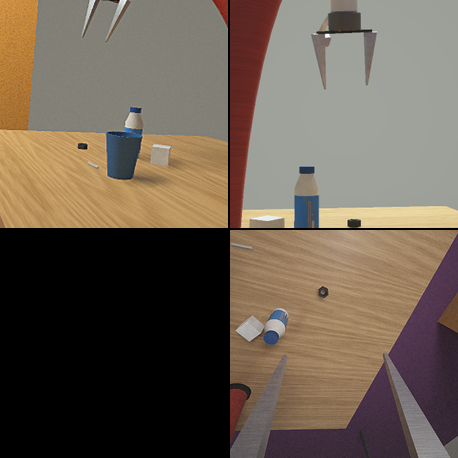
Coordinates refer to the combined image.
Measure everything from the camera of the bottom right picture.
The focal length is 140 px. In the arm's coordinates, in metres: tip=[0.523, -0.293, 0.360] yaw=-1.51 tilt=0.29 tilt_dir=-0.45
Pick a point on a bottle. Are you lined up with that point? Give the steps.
Bottle: pixel (275, 326)
Going straight down, the gripper lands at: (318, 288)
Error right in the picture ≈ -0.108 m
Error up in the picture ≈ -0.055 m
Picture right, in the arm's axes = (cos(yaw), sin(yaw)) = (cos(-1.51), sin(-1.51)) = (0.061, -0.998)
Picture up, in the arm's axes = (-sin(yaw), cos(yaw)) = (0.998, 0.061)
Move = error right × picture right + error up × picture up = -0.108 × (0.061, -0.998) + (-0.055) × (0.998, 0.061) = (-0.061, 0.104) m
Target = tip + move = (0.523, -0.293) + (-0.061, 0.104) = (0.462, -0.189) m
Length of the move = √((-0.061)² + 0.104²) = 0.121 m
Lined up (within 0.02 m)? 0.121 ≥ 0.02, so no
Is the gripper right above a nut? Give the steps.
Nut: pixel (325, 294)
Going straight down, the gripper lands at: (318, 288)
Error right in the picture ≈ 0.020 m
Error up in the picture ≈ -0.013 m
Picture right, in the arm's axes = (cos(yaw), sin(yaw)) = (cos(-1.51), sin(-1.51)) = (0.061, -0.998)
Picture up, in the arm's axes = (-sin(yaw), cos(yaw)) = (0.998, 0.061)
Move = error right × picture right + error up × picture up = 0.020 × (0.061, -0.998) + (-0.013) × (0.998, 0.061) = (-0.012, -0.021) m
Target = tip + move = (0.523, -0.293) + (-0.012, -0.021) = (0.511, -0.314) m
Length of the move = √((-0.012)² + (-0.021)²) = 0.024 m
Lined up (within 0.02 m)? 0.024 ≥ 0.02, so no
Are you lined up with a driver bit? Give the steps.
Driver bit: pixel (241, 245)
Going straight down, the gripper lands at: (318, 288)
Error right in the picture ≈ -0.163 m
Error up in the picture ≈ 0.101 m
Picture right, in the arm's axes = (cos(yaw), sin(yaw)) = (cos(-1.51), sin(-1.51)) = (0.061, -0.998)
Picture up, in the arm's axes = (-sin(yaw), cos(yaw)) = (0.998, 0.061)
Move = error right × picture right + error up × picture up = -0.163 × (0.061, -0.998) + 0.101 × (0.998, 0.061) = (0.091, 0.169) m
Target = tip + move = (0.523, -0.293) + (0.091, 0.169) = (0.614, -0.124) m
Length of the move = √(0.091² + 0.169²) = 0.192 m
Lined up (within 0.02 m)? 0.192 ≥ 0.02, so no
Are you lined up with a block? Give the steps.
Block: pixel (250, 328)
Going straight down, the gripper lands at: (318, 288)
Error right in the picture ≈ -0.191 m
Error up in the picture ≈ -0.084 m
Picture right, in the arm's axes = (cos(yaw), sin(yaw)) = (cos(-1.51), sin(-1.51)) = (0.061, -0.998)
Picture up, in the arm's axes = (-sin(yaw), cos(yaw)) = (0.998, 0.061)
Move = error right × picture right + error up × picture up = -0.191 × (0.061, -0.998) + (-0.084) × (0.998, 0.061) = (-0.095, 0.185) m
Target = tip + move = (0.523, -0.293) + (-0.095, 0.185) = (0.428, -0.108) m
Length of the move = √((-0.095)² + 0.185²) = 0.208 m
Lined up (within 0.02 m)? 0.208 ≥ 0.02, so no
